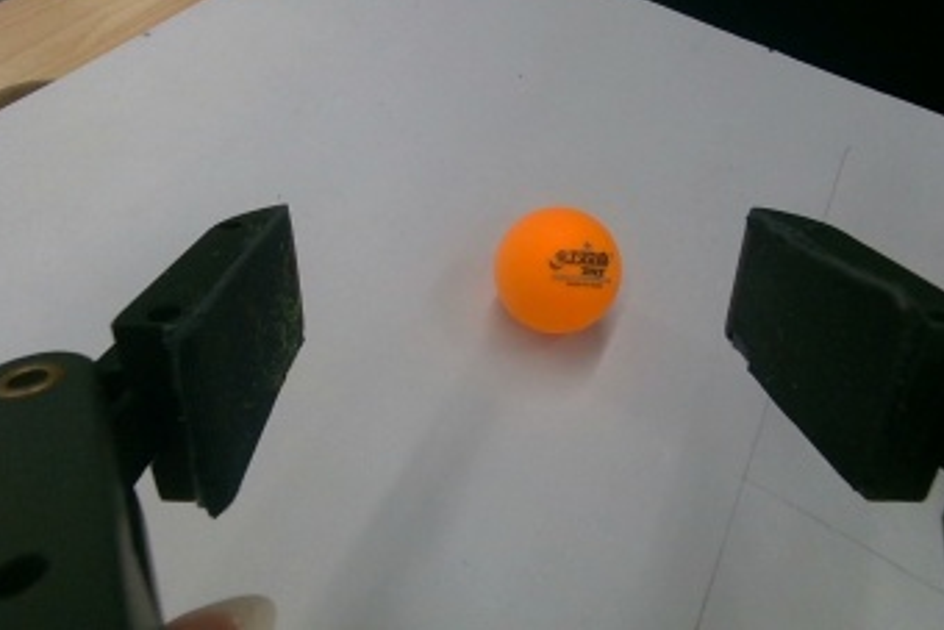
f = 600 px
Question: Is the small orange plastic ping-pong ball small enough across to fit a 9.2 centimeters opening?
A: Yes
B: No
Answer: A

